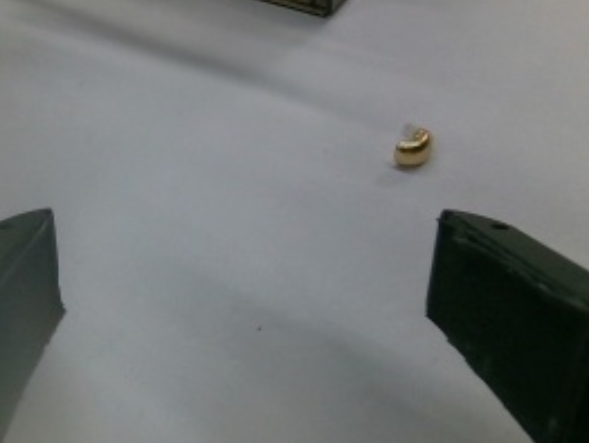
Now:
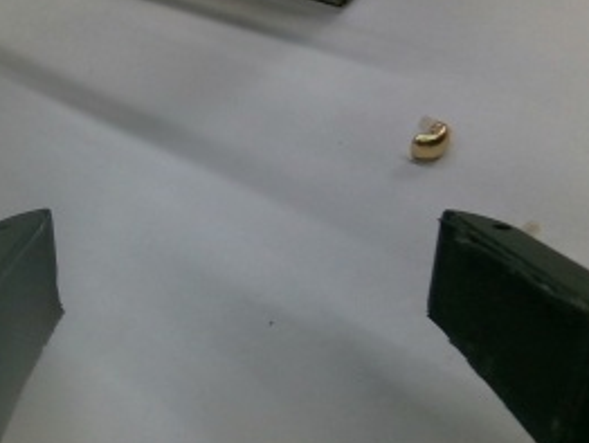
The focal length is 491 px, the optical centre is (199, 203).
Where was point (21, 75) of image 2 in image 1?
[13, 87]
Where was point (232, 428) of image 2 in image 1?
[223, 431]
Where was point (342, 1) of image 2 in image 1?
[327, 12]
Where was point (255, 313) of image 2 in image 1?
[244, 318]
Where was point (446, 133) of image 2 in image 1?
[428, 140]
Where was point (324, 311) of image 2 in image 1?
[312, 315]
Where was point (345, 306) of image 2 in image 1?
[332, 310]
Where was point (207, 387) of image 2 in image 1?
[198, 392]
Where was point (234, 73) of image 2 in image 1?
[223, 83]
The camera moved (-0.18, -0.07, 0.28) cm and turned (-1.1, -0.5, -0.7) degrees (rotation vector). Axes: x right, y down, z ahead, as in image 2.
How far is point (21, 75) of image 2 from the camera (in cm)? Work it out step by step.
Match in image 1: (13, 87)
Lens distortion: small
Without the rotation = (13, 87) rotated by (1.1, 0.5, 0.7) degrees = (18, 75)
Disparity in x = 18 - 21 = -3 px, too small to triangulate
Depth by eye ≈ 21.6 cm
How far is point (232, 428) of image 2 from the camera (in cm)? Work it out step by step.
Match in image 1: (223, 431)
Lens distortion: small
Without the rotation = (223, 431) rotated by (1.1, 0.5, 0.7) degrees = (224, 420)
Disparity in x = 224 - 232 = -8 px, too small to triangulate
Depth by eye ≈ 12.3 cm
